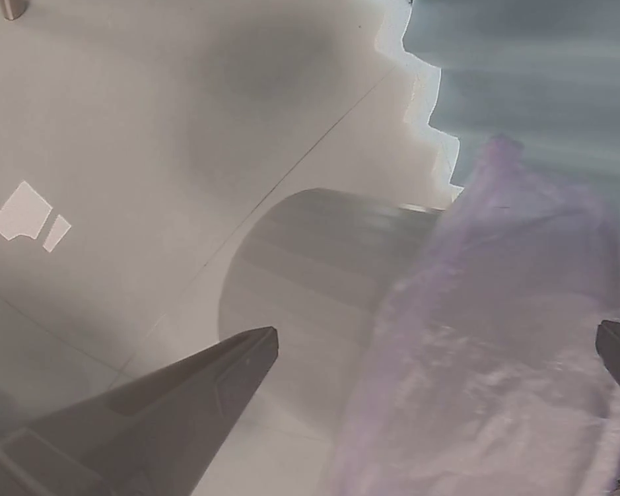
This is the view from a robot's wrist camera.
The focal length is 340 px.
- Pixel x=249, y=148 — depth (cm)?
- 52.0 centimetres
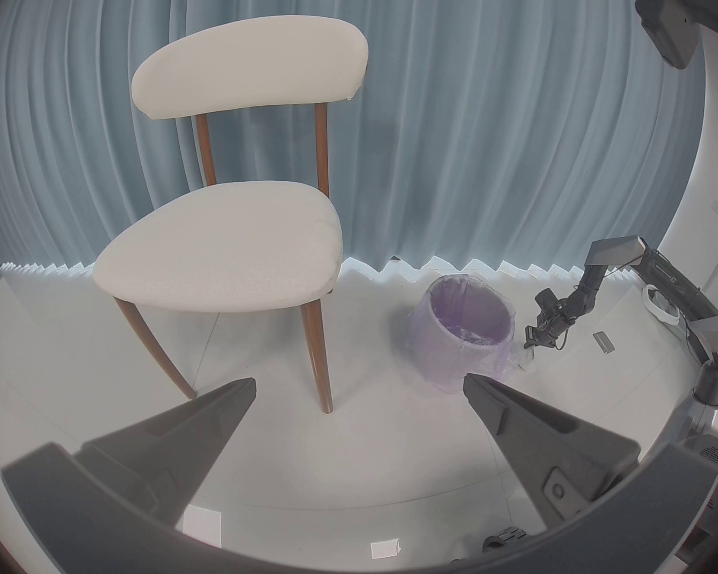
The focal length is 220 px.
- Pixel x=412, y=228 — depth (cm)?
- 81.2 centimetres
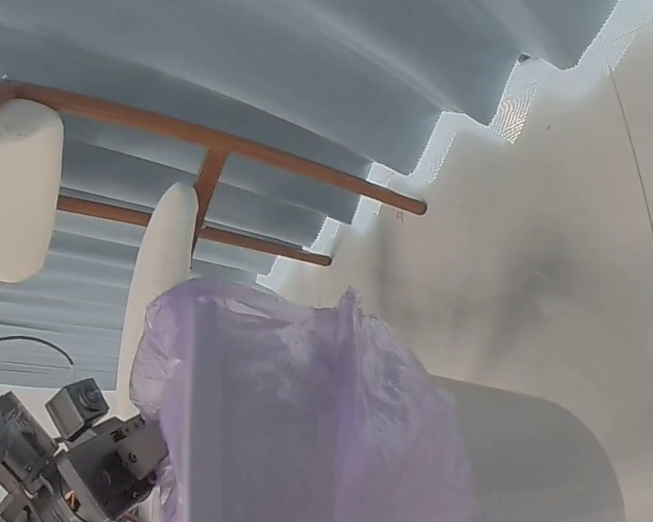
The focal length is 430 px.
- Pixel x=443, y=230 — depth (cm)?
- 75.3 centimetres
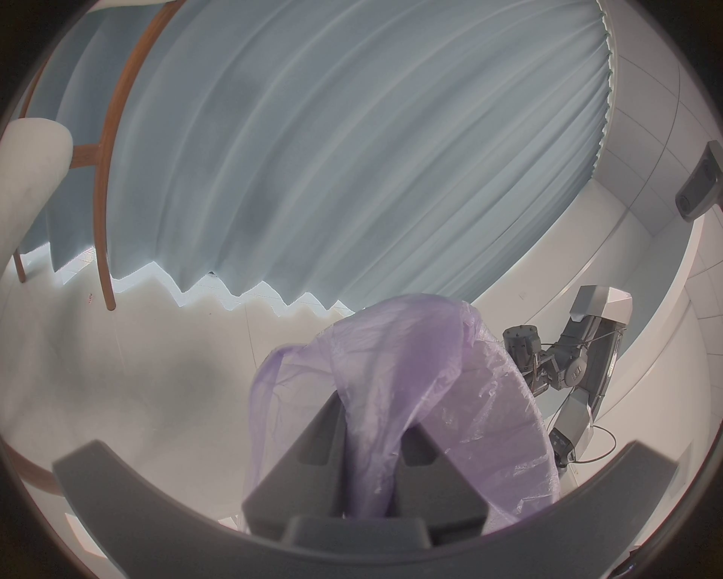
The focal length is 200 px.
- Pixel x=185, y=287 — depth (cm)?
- 42.8 centimetres
